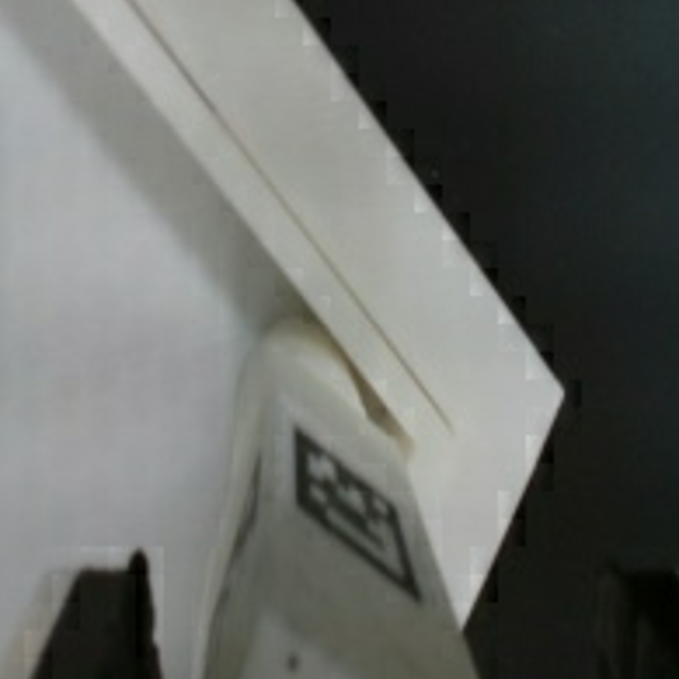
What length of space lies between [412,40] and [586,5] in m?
0.050

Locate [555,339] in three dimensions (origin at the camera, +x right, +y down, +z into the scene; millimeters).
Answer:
(65, 0, 165)

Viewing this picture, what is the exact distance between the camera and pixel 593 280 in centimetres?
16.5

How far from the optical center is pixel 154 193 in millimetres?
144

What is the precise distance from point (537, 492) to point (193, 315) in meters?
0.107

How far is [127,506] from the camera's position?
15.3 cm

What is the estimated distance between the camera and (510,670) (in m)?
0.177

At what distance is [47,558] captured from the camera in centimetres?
15.2

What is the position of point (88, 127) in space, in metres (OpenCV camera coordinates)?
(-0.064, -0.030, 0.139)

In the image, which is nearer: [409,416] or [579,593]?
[409,416]

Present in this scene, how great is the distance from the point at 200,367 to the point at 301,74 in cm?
5.7

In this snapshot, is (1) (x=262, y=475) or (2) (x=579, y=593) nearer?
(1) (x=262, y=475)

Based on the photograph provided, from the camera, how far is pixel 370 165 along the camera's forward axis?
0.403 feet

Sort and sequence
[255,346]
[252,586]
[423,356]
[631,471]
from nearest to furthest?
1. [252,586]
2. [423,356]
3. [255,346]
4. [631,471]

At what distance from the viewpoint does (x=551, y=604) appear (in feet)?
0.579

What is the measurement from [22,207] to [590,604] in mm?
178

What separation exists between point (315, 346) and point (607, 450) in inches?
3.86

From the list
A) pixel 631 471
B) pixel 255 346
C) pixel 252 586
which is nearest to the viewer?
pixel 252 586

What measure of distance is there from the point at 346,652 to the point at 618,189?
5.39 inches

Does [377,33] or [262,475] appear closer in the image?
[262,475]

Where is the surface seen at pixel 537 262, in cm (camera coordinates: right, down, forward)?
(5.8, -1.3, 16.2)

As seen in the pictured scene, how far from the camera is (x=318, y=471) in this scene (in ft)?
0.302

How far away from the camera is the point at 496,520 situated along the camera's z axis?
0.455 ft
